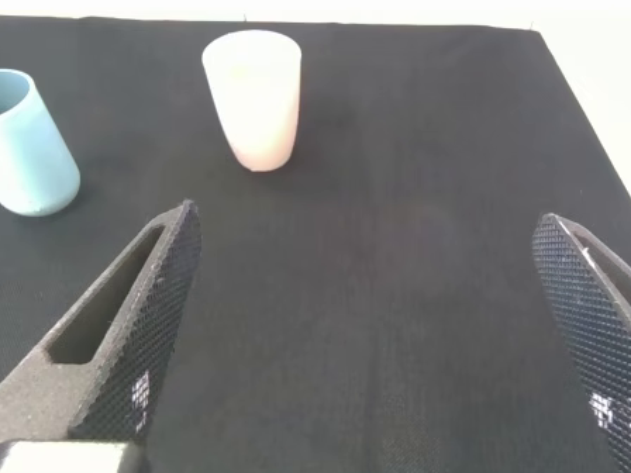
Q1. distance camera the teal-green cup
Tell me briefly. It may not be in the frame, in which case answer "none".
A1. Maybe 14.1 inches.

Q2. Is there a cream-beige cup in this image? Return a boolean.
A2. true

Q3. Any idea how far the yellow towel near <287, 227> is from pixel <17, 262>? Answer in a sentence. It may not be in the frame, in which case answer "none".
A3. none

Q4. From this vantage point, how far off is pixel <393, 149>? Answer in a sentence.
A4. Its depth is about 18.6 inches.

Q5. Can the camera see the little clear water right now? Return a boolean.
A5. false

